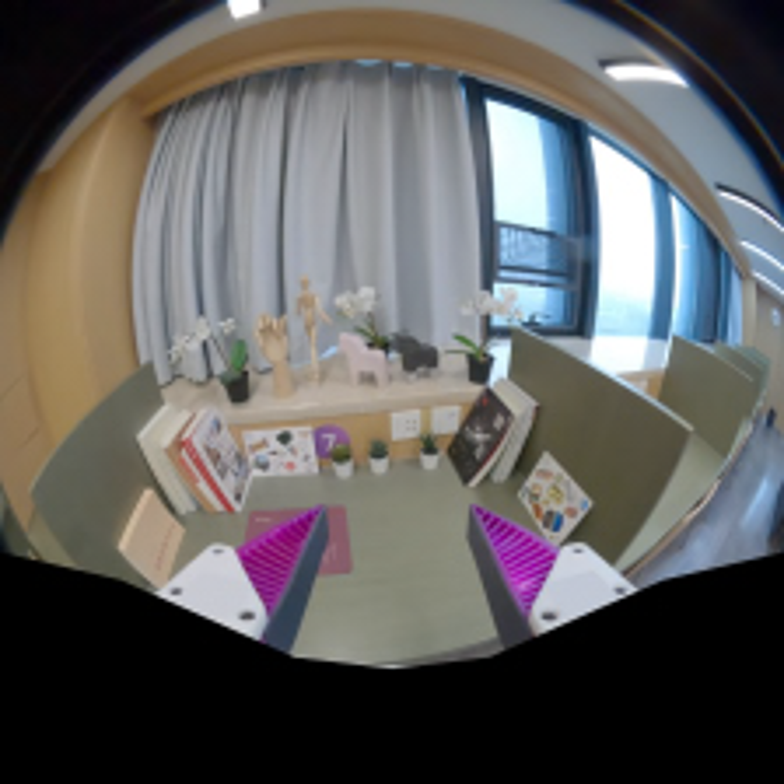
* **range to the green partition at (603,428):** 50 centimetres
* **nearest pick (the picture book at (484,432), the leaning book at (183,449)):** The leaning book
